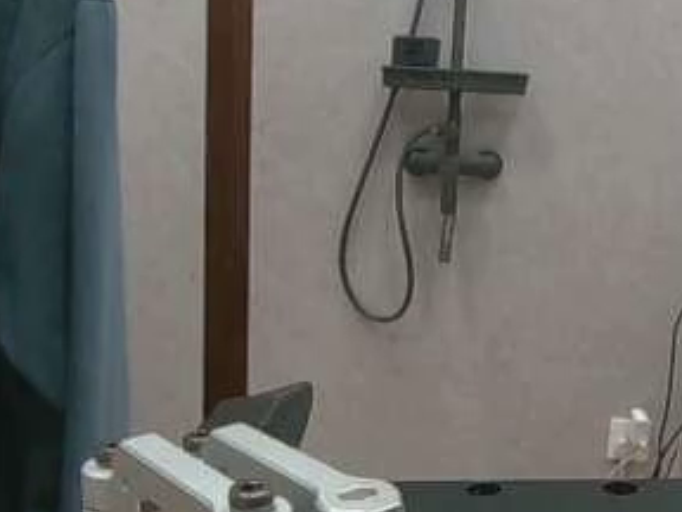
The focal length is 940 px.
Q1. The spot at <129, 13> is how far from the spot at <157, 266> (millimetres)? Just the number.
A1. 522

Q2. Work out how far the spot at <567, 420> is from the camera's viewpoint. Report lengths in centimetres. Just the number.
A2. 194.1

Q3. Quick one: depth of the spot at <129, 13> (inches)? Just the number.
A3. 75.1

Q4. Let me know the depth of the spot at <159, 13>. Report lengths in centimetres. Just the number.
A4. 194.5

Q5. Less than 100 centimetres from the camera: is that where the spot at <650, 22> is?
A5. No

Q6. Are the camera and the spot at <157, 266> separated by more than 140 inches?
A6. No

